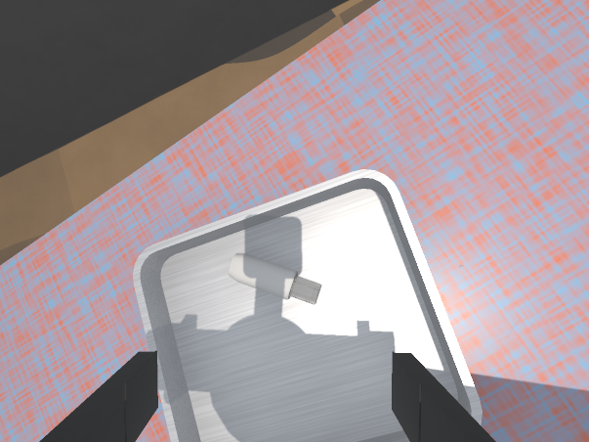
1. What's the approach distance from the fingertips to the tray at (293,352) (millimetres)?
73 millimetres.
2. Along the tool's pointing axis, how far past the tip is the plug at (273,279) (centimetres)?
7.0 centimetres.
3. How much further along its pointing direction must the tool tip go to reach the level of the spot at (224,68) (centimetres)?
11.5 centimetres.
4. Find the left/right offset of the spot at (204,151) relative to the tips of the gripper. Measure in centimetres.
4.8 centimetres left.
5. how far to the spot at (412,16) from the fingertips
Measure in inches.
8.7 inches.
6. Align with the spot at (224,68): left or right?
Left.
